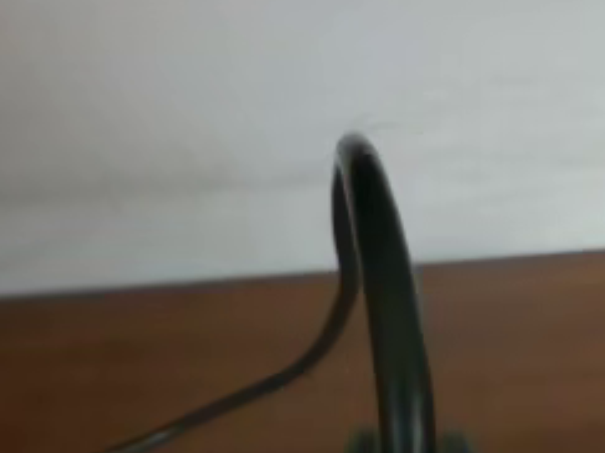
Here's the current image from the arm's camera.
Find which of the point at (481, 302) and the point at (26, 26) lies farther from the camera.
point at (481, 302)

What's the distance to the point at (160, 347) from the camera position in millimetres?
685

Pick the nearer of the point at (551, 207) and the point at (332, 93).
point at (332, 93)

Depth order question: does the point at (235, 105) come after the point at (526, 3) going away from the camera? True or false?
True.

